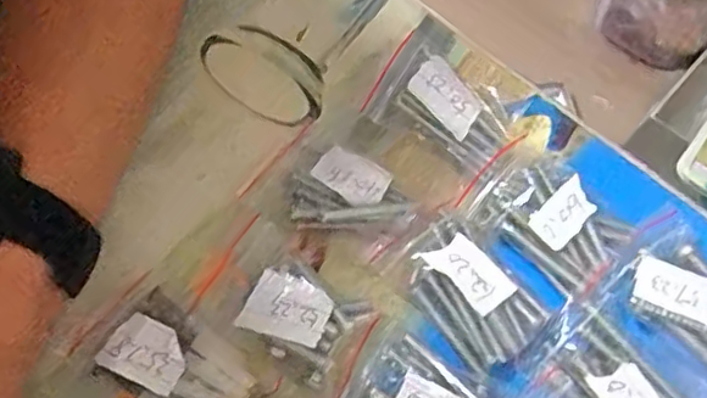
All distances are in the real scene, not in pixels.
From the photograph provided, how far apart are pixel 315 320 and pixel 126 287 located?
0.246 ft

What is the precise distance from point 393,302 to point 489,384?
1.88 inches

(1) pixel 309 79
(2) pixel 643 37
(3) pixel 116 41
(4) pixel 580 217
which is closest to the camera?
(3) pixel 116 41

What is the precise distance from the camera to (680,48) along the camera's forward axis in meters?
0.85

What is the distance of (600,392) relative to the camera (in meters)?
0.27

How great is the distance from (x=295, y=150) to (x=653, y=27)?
690mm

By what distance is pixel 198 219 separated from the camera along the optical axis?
0.979ft

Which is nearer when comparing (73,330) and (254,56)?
(73,330)

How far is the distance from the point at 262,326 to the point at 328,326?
25 mm

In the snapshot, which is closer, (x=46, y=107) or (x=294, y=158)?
(x=46, y=107)

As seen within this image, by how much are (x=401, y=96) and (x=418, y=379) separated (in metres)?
0.12

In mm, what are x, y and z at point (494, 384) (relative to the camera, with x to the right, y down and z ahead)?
(52, 69, 270)

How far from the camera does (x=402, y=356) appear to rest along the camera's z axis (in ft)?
0.90

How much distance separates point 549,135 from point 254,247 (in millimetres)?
139

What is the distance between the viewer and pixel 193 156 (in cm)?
31.1

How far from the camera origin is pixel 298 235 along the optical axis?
292 mm

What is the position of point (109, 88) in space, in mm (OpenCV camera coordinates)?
(-90, -41, 256)

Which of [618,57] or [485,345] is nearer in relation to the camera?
[485,345]

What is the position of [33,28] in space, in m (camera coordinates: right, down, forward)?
(-0.122, -0.065, 0.264)

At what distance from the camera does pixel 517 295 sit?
0.915ft

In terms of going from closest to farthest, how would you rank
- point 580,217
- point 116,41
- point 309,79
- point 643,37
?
point 116,41
point 580,217
point 309,79
point 643,37

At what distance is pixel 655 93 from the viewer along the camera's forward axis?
2.906 ft

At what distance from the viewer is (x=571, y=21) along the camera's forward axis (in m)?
0.92
